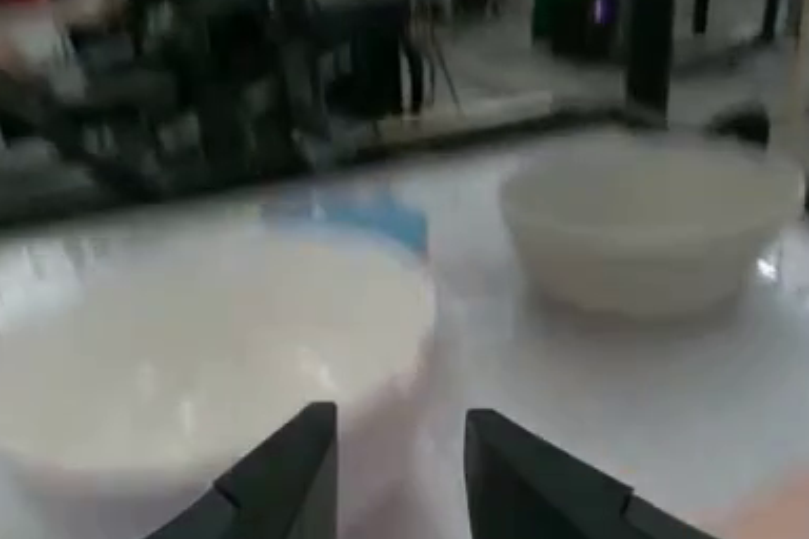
- the cream-white bowl at 194,367 forward distance from tips along the approach axis: 21.7 cm
- left or right from the gripper to the cream-white bowl at 194,367: left
